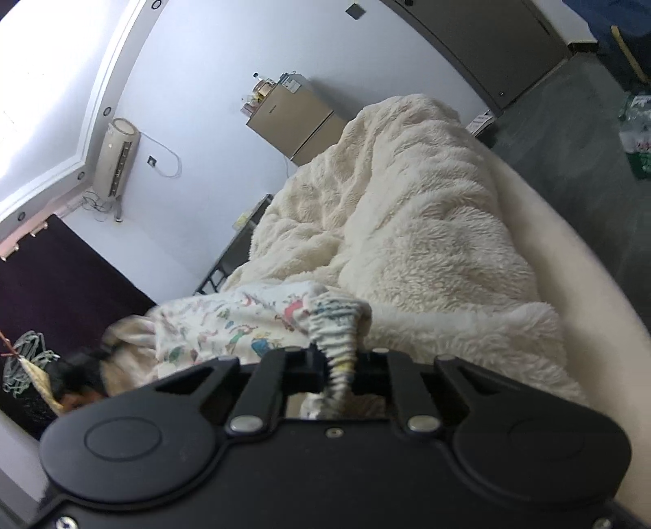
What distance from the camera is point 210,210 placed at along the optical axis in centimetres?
241.4

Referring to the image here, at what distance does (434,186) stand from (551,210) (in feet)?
0.497

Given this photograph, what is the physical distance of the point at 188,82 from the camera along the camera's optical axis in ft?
5.783

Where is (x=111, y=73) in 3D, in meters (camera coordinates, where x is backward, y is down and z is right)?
(-1.573, -1.601, -1.865)

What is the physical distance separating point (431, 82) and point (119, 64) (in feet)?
8.032

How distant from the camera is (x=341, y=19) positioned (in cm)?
140.0

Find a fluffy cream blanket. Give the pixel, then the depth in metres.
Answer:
(427,212), 0.280 metres

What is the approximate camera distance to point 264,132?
154.0cm

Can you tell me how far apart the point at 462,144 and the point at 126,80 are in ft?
9.316

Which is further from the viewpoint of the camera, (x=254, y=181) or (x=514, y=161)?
(x=254, y=181)

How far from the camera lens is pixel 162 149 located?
2.126 m

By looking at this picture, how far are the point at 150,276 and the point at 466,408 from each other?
304.8 centimetres

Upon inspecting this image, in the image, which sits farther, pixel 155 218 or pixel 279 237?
pixel 155 218

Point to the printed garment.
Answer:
(228, 326)

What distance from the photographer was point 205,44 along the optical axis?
1.573m

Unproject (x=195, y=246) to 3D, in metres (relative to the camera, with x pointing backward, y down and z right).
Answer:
(-2.684, -0.194, -1.351)

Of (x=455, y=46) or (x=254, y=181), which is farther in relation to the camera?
(x=254, y=181)

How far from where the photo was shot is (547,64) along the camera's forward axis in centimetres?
128.8

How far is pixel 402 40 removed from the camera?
4.677 ft

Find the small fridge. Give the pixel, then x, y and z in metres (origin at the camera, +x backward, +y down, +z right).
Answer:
[291,122], at (-1.497, -0.781, -0.243)
